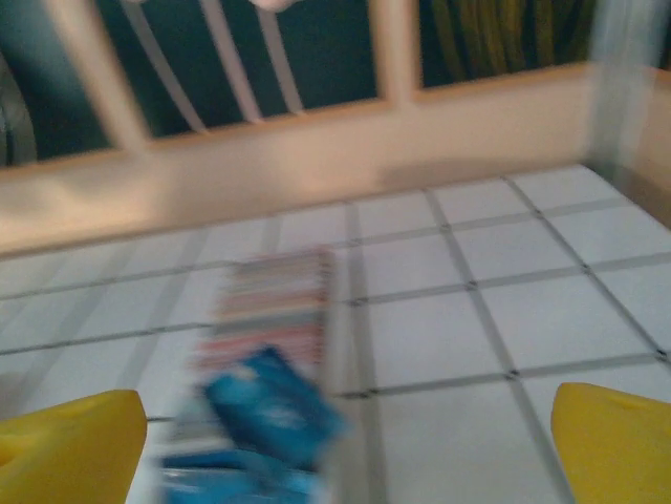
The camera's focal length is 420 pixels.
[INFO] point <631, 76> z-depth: 46.0 centimetres.
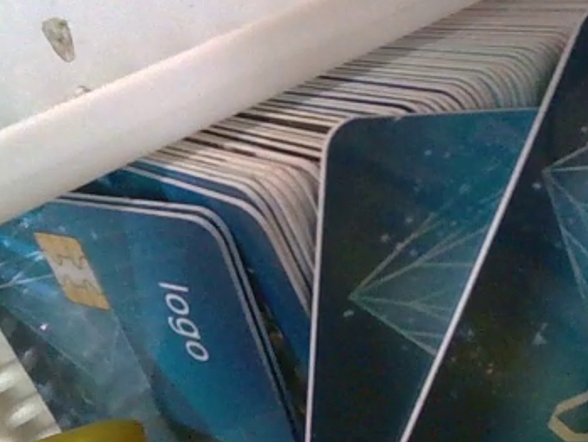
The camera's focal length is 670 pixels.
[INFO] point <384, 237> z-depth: 6.6 centimetres.
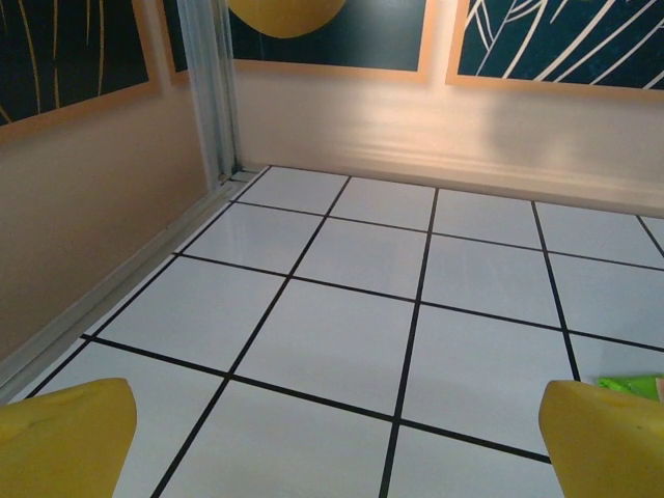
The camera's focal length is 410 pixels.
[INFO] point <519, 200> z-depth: 43.4 centimetres.
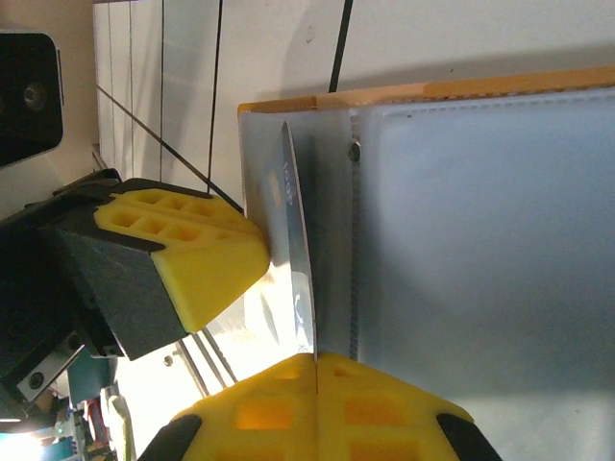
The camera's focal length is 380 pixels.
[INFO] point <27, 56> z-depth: 12.9 centimetres.
